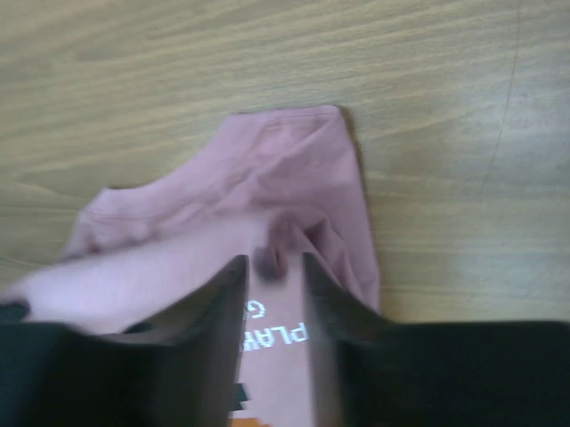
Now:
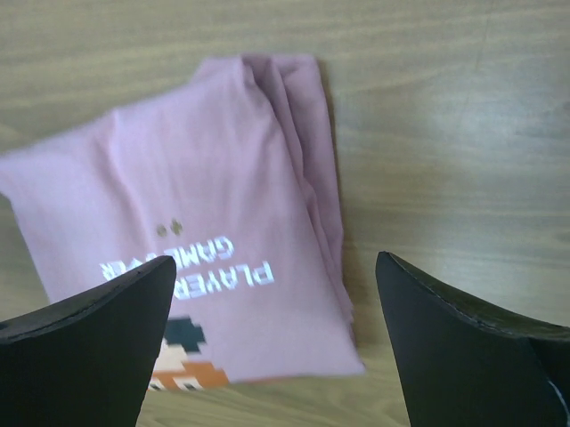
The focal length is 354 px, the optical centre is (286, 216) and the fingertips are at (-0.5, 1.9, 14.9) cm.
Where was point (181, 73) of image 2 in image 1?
[205, 130]
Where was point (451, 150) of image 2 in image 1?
[487, 189]
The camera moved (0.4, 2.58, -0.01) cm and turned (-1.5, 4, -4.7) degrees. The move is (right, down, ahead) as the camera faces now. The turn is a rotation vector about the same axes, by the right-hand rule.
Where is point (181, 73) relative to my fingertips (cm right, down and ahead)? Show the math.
Same point in image 1: (205, 130)
Lens distortion: small
With the camera's turn undone = (205, 130) rotated by (1.5, -4, 4.7) degrees = (186, 111)
Parallax in y = 111 - 73 = 38 px
Pixels from centre = 111 - 216 = -105 px
Depth = (focal length × move down - pixels from centre × move ahead) / parallax = (354 × 2.58 - (-105) × (-0.01)) / 38 = (913.32 - 1.05) / 38 = 912.27 / 38 = 24.0 cm
Right of the camera = (x - centre x) × depth / focal length = (181 - 286) × 24.0 / 354 = -7.1 cm
Down from the camera = (y - centre y) × depth / focal length = (73 - 216) × 24.0 / 354 = -9.7 cm
Offset = (right, down, depth) - fingertips = (-7.1, -9.7, 24.0) - (-0.5, 1.9, 14.9) = (-6.6, -11.6, 9.1) cm
Between the fingers? no
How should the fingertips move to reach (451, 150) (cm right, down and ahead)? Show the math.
Same point in image 1: (487, 189)
Lens distortion: small
With the camera's turn undone = (487, 189) rotated by (1.5, -4, 4.7) degrees = (458, 196)
Parallax in y = 196 - 150 = 46 px
Pixels from centre = 196 - 216 = -20 px
Depth = (focal length × move down - pixels from centre × move ahead) / parallax = (354 × 2.58 - (-20) × (-0.01)) / 46 = (913.32 - 0.2) / 46 = 913.12 / 46 = 19.9 cm
Right of the camera = (x - centre x) × depth / focal length = (451 - 286) × 19.9 / 354 = 9.3 cm
Down from the camera = (y - centre y) × depth / focal length = (150 - 216) × 19.9 / 354 = -3.7 cm
Offset = (right, down, depth) - fingertips = (9.3, -3.7, 19.9) - (-0.5, 1.9, 14.9) = (9.8, -5.6, 5.0) cm
Between the fingers? no
